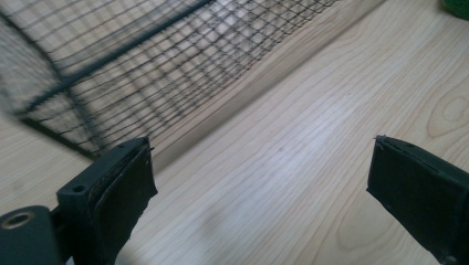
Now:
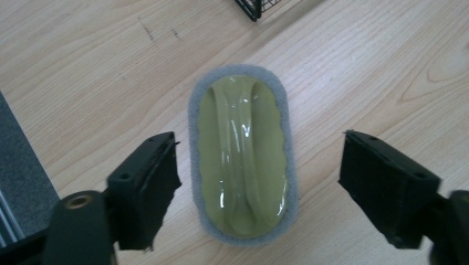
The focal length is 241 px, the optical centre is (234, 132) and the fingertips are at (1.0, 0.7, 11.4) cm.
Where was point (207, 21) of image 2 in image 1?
[60, 170]
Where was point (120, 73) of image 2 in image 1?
out of view
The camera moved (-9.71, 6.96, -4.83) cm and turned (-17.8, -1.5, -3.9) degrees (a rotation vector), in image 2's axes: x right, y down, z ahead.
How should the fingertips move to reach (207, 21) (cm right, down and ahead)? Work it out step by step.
Same point in image 1: (60, 170)
Lens distortion: small
Corrected for the turn = (60, 170) rotated by (17.8, 1.5, 3.9) degrees = (69, 83)
Shift in x = 69 - 207 = -138 px
Pixels from centre = 69 - 234 = -165 px
Depth = (focal length * move right - pixels from centre * move ahead) / shift = (241 * (-9.71) - (-165) * (-4.83)) / (-138) = (-2340.11 - 796.95) / (-138) = -3137.06 / (-138) = 22.7 cm
Right of the camera = (x - centre x) * depth / focal length = (207 - 234) * 22.7 / 241 = -2.5 cm
Down from the camera = (y - centre y) * depth / focal length = (21 - 132) * 22.7 / 241 = -10.5 cm
From the fingertips = (right, down, depth) - fingertips = (-2.5, -10.5, 22.7) - (1.0, 0.7, 11.4) = (-3.5, -11.2, 11.3) cm
Is that point where the fingertips would close? no
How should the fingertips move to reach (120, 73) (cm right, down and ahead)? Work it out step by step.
Same point in image 1: out of view, so can't triangulate
Depth: about 22.7 cm
Right of the camera: about -10.9 cm
Down from the camera: about -5.6 cm
From the fingertips = (right, down, depth) - fingertips = (-10.9, -5.6, 22.7) - (1.0, 0.7, 11.4) = (-11.9, -6.3, 11.3) cm
Is that point where the fingertips would close? no
